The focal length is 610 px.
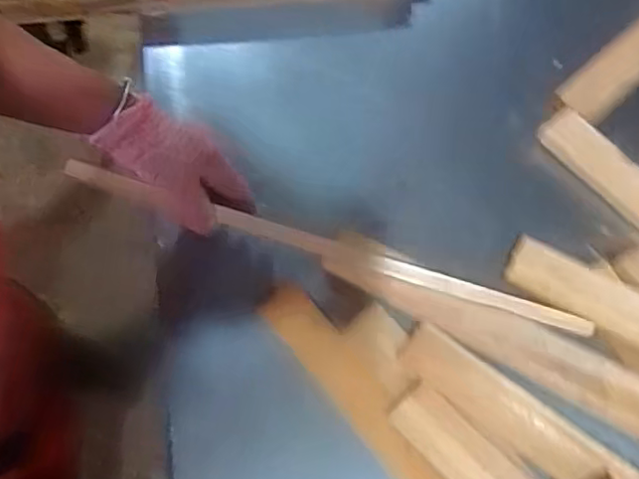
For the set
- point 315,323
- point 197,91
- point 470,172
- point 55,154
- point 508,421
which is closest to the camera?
point 508,421

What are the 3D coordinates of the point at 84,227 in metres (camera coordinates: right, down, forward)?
(-0.605, -0.032, 1.561)

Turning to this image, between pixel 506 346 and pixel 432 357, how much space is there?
6.9 centimetres

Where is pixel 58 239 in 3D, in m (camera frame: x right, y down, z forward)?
(-0.677, -0.001, 1.568)

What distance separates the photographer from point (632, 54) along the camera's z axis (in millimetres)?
697

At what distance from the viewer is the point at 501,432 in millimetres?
538

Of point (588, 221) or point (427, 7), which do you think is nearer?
point (588, 221)

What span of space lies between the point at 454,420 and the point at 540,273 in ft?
0.535

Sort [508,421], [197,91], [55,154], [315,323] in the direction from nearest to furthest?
1. [508,421]
2. [315,323]
3. [197,91]
4. [55,154]

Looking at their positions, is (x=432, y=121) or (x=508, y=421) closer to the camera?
(x=508, y=421)

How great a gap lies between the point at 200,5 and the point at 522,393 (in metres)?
0.593

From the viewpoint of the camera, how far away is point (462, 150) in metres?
0.689

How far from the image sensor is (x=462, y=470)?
528mm

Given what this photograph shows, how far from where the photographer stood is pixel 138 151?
0.541m

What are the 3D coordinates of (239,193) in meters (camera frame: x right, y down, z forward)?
(-0.076, -0.044, 0.573)

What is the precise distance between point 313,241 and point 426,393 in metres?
0.171

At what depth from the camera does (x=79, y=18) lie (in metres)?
0.794

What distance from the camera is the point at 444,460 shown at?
0.532 metres

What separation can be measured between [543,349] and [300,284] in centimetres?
23.9

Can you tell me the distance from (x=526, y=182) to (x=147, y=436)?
40.27 inches

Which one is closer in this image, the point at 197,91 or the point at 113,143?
the point at 113,143

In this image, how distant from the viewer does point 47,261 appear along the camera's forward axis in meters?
1.566

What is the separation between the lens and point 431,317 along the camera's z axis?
1.935 ft
